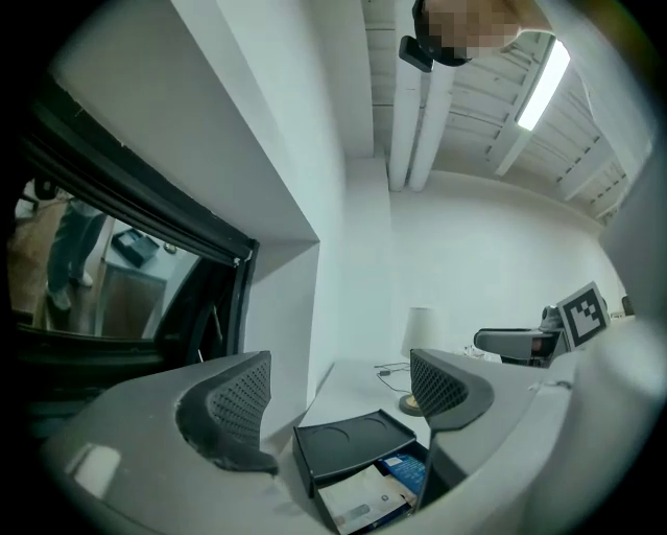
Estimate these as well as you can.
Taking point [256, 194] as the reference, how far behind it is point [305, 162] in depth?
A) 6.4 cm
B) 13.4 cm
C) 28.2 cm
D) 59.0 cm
A
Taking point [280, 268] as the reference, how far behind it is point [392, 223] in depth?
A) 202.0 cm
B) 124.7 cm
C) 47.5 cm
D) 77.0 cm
D
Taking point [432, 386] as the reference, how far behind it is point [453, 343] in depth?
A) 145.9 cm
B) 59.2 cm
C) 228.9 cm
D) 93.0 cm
D
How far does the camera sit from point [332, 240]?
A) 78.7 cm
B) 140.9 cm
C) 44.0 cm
A
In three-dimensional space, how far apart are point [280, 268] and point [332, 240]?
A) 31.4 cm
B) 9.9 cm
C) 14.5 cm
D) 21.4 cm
A
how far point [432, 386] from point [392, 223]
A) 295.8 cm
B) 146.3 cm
B
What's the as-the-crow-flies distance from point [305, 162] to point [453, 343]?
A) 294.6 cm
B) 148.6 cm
B
